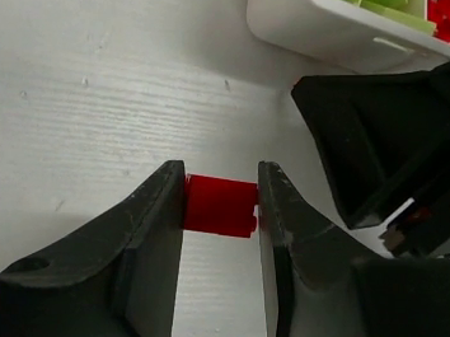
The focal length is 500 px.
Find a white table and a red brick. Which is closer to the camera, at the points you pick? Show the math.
White table: at (17, 9), depth ~ 19.7 cm
Red brick: at (220, 204), depth ~ 13.9 cm
Comparison: 13.9 < 19.7
Closer: red brick
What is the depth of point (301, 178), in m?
0.247
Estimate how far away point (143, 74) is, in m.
0.217
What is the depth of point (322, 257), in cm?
7.8
